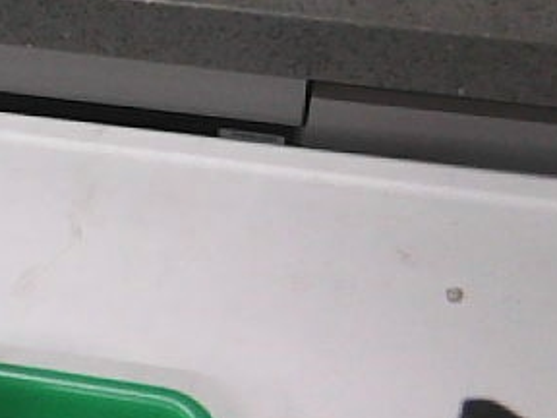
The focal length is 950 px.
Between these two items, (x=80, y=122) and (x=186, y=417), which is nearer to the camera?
(x=186, y=417)

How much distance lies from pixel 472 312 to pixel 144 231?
6.80 inches

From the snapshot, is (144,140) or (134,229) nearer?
(134,229)

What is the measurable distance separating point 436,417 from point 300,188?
0.495 ft

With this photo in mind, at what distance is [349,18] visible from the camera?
488 mm

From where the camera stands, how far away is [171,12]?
48.9 cm

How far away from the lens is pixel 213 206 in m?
0.53

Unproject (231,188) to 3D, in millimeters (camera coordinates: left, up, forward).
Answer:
(26, 11, 536)

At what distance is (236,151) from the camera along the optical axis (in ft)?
1.82

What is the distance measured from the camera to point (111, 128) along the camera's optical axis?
56.1cm

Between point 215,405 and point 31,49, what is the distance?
236 millimetres

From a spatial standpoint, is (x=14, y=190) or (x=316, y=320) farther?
(x=14, y=190)

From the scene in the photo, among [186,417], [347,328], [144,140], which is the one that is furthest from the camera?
[144,140]

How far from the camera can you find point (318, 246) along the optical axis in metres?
0.51

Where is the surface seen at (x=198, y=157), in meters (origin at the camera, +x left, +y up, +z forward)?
(0.046, 0.030, 0.550)

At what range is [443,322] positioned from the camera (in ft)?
1.60

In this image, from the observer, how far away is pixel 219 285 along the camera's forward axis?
0.49m

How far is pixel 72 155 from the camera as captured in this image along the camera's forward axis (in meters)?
0.54

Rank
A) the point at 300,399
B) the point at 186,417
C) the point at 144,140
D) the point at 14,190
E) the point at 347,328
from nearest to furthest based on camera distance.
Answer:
the point at 186,417 < the point at 300,399 < the point at 347,328 < the point at 14,190 < the point at 144,140

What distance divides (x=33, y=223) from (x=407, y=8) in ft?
0.73

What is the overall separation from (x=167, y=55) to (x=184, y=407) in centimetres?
19.7

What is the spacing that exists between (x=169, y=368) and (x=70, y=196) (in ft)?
0.41

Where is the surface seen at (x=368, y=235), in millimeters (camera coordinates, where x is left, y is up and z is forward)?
(-47, -14, 522)
